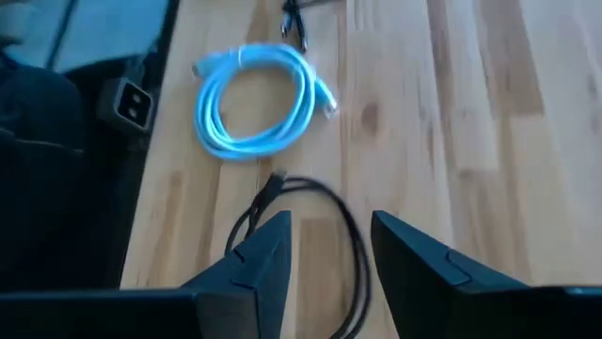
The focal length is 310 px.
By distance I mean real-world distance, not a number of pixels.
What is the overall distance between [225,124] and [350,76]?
14.6 centimetres

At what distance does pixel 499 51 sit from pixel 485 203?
15.5cm

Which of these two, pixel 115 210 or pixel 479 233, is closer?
pixel 479 233

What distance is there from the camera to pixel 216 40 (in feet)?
1.25

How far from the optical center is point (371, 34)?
0.34 m

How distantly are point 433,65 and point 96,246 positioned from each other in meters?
0.40

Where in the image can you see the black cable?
[310, 226]

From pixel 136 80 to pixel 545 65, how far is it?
422 mm

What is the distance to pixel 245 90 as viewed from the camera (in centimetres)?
34.7

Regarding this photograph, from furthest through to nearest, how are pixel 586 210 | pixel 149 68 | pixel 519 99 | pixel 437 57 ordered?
pixel 149 68, pixel 437 57, pixel 519 99, pixel 586 210

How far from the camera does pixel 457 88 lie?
0.29 meters

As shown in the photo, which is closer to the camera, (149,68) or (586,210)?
(586,210)

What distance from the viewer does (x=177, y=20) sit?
41.0 cm

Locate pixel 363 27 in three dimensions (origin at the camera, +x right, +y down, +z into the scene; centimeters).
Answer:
(6.3, -16.0, 34.0)

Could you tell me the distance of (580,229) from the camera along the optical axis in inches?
9.29

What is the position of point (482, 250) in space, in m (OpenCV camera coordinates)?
(0.142, 0.065, 0.246)

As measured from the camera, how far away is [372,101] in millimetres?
309

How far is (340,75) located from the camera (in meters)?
0.33
